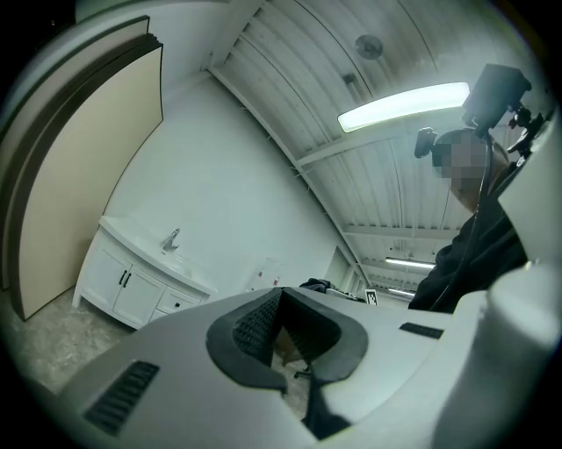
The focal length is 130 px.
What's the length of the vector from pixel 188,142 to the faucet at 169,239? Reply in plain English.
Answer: It comes to 1.11 m.
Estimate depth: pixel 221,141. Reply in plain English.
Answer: Its depth is about 1.47 m.
